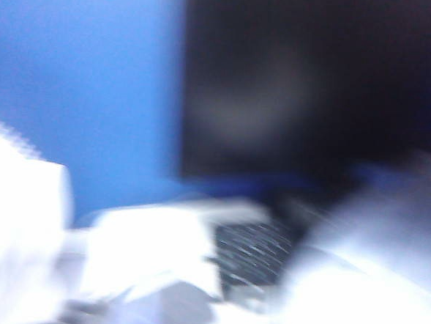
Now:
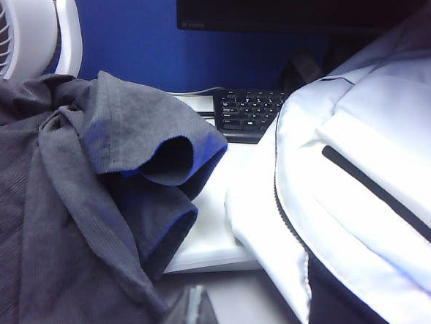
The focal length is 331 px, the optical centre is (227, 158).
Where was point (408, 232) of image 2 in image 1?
out of view
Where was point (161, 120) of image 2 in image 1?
out of view
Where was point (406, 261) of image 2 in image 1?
out of view
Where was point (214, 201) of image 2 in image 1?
out of view
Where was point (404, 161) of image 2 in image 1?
out of view
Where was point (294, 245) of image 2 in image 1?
out of view
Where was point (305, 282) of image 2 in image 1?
out of view
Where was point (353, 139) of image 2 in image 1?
out of view
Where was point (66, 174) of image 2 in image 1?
out of view
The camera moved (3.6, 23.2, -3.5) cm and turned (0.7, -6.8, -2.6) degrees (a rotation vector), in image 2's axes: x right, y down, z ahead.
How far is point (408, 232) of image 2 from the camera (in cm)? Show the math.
Same point in image 1: out of view, so can't triangulate
Depth ≈ 21.5 cm
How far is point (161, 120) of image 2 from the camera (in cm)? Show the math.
Same point in image 1: out of view, so can't triangulate
Depth ≈ 21.9 cm
